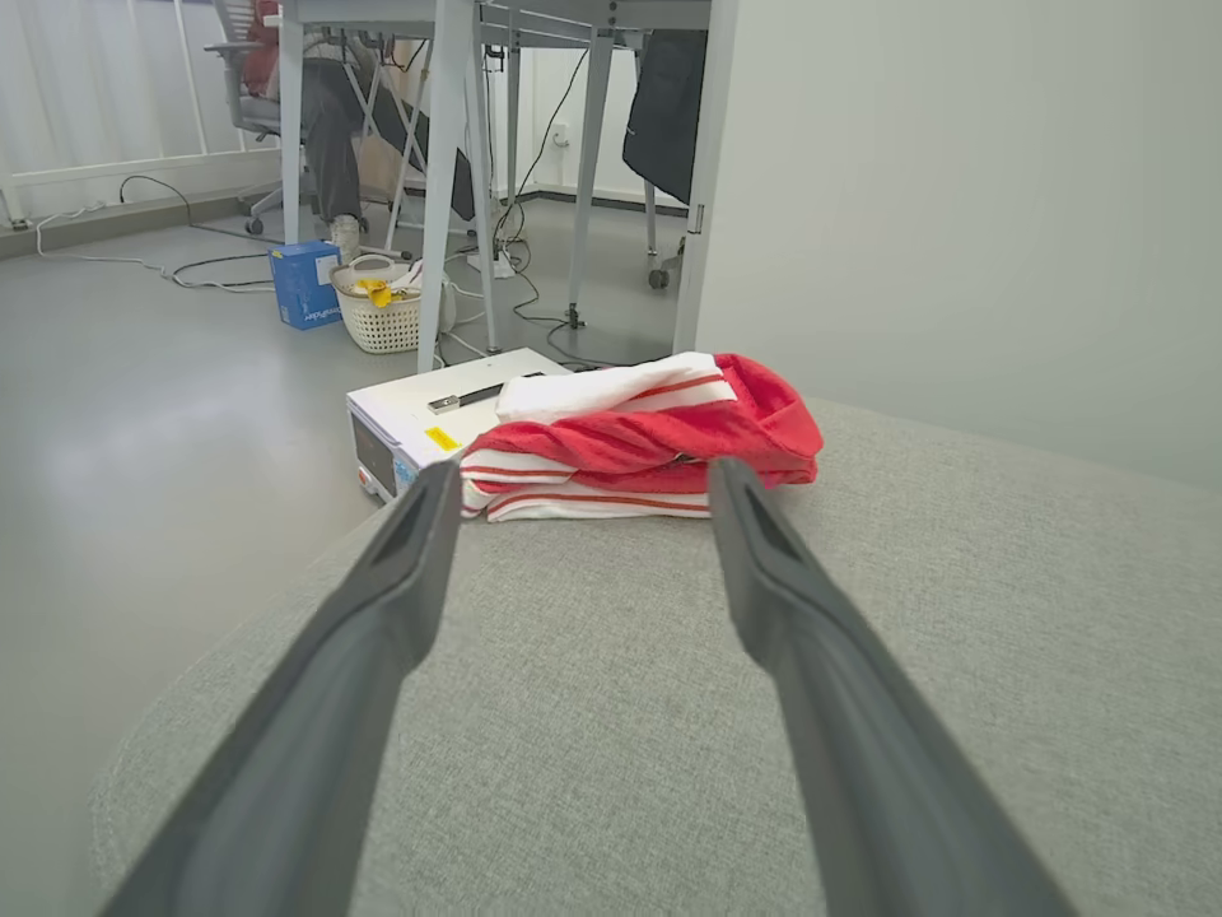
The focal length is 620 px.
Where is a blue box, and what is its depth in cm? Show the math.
Pixel: (303, 263)
Opposite edges: (302, 244), (314, 326)
Size in the image = √((314 − 302)² + (326 − 244)²) = 83 px
True size ≈ 18.6 cm
Depth = focal length × true size / size in the image = 620 × 18.6 / 83 = 138.9 cm
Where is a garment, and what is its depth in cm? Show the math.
Pixel: (597, 450)
Opposite edges: (477, 439), (819, 432)
Size in the image = √((819 − 477)² + (439 − 432)²) = 342 px
True size ≈ 17.4 cm
Depth = focal length × true size / size in the image = 620 × 17.4 / 342 = 31.5 cm
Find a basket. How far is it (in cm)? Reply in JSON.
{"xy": [383, 329], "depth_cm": 130.4}
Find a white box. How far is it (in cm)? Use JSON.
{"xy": [405, 437], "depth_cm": 76.0}
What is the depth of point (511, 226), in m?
2.079
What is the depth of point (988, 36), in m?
0.493
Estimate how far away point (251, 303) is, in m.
1.654
